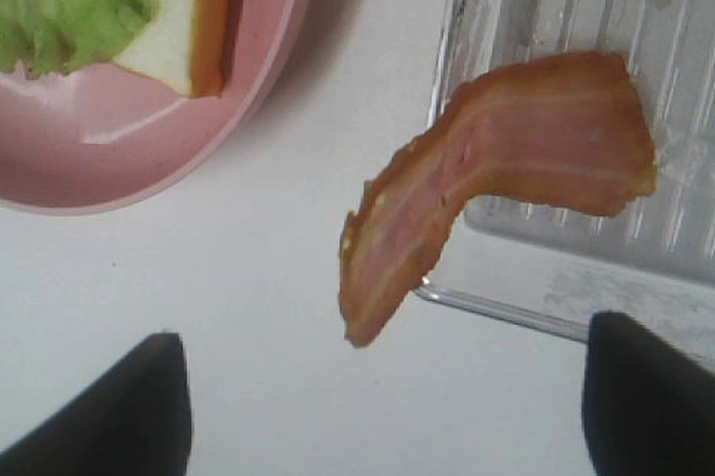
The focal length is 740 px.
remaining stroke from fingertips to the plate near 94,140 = 17.0 cm
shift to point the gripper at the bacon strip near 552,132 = Right: 5.7 cm, then up: 0.7 cm
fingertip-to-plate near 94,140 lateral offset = Left: 10.2 cm
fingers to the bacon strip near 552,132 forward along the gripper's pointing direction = 11.3 cm
